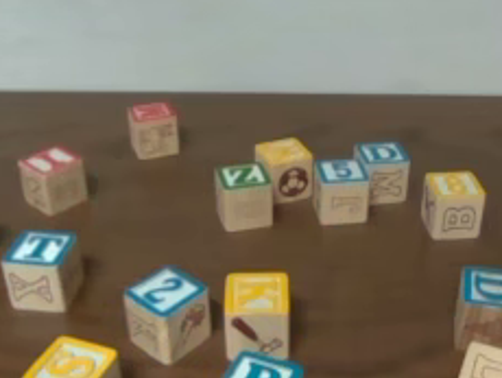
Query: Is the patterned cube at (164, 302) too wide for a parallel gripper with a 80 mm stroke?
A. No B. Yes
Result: A.
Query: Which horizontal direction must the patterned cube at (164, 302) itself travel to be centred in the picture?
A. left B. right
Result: B.
